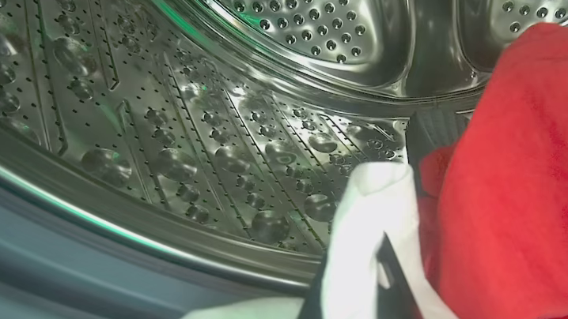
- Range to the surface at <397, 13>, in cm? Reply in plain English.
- The range from the camera to the surface at <397, 13> is 33.5cm.
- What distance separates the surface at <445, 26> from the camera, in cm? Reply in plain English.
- From where the picture was taken, the surface at <445, 26> is about 32.7cm away.
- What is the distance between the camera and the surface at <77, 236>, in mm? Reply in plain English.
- The z-distance from the camera to the surface at <77, 236> is 138mm.
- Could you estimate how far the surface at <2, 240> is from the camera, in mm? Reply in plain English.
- From the lens, the surface at <2, 240> is about 127mm away.
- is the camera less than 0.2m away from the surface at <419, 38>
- No
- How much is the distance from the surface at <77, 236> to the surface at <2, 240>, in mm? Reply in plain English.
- distance from the surface at <77, 236> to the surface at <2, 240> is roughly 19mm
